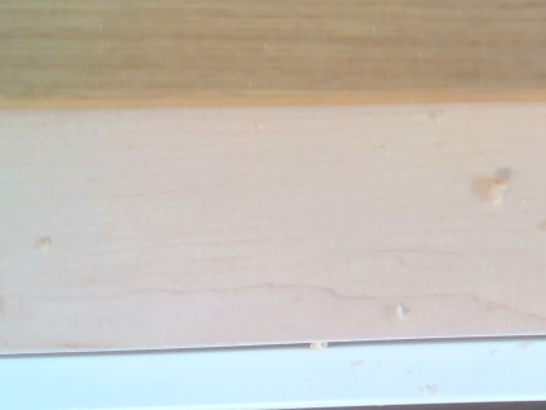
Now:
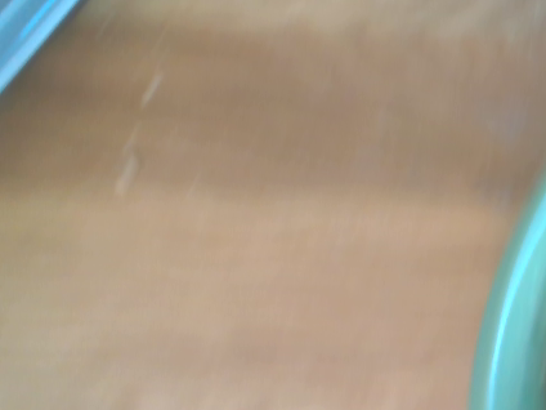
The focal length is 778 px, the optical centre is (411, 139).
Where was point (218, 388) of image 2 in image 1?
out of view
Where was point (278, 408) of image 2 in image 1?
out of view
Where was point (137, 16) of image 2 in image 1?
out of view
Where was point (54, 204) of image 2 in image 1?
out of view
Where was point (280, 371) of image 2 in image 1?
out of view
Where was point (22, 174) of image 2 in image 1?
out of view
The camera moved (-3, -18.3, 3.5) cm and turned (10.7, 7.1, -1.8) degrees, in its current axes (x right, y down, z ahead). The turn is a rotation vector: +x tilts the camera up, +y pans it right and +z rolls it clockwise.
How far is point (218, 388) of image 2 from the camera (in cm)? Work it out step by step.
In image 1: out of view, so can't triangulate
Depth ≈ 20.3 cm
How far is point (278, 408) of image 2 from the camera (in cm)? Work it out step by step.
In image 1: out of view, so can't triangulate
Depth ≈ 20.4 cm
